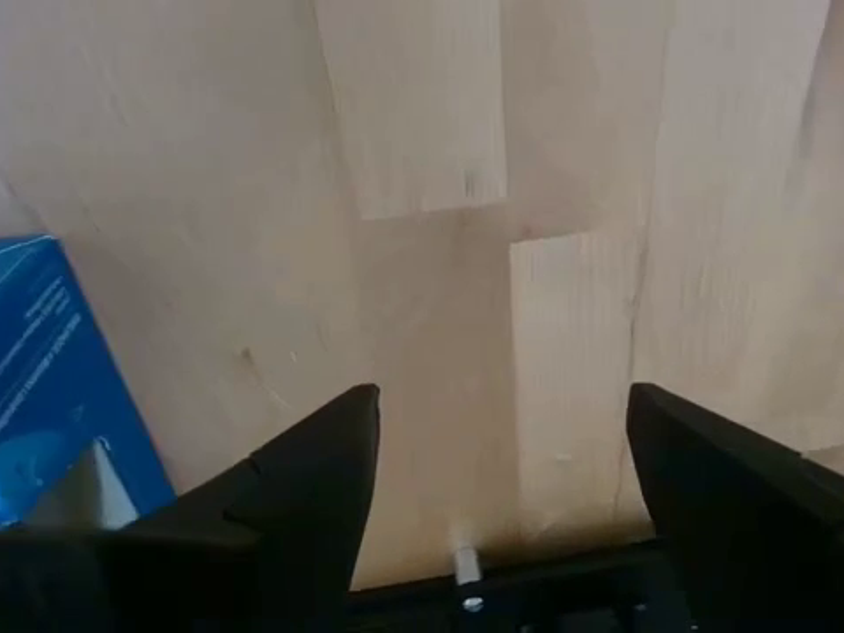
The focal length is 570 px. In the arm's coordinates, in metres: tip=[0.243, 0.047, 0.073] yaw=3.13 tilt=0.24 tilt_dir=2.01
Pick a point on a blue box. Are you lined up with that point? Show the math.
Blue box: pixel (2, 387)
Spot straight below the gripper: (465, 228)
Gap right in the image ≈ -0.120 m
Gap up in the image ≈ -0.016 m
Image right, in the arm's axes = (cos(yaw), sin(yaw)) = (cos(3.13), sin(3.13)) = (-1.000, 0.012)
Image up, in the arm's axes = (-sin(yaw), cos(yaw)) = (-0.012, -1.000)
Move = gap right × image right + gap up × image up = -0.120 × (-1.000, 0.012) + (-0.016) × (-0.012, -1.000) = (0.120, 0.015) m
Goal = tip + move = (0.243, 0.047) + (0.120, 0.015) = (0.363, 0.062) m
Distance to move = √(0.120² + 0.015²) = 0.121 m
Lined up (within 0.02 m)? 0.121 ≥ 0.02, so no
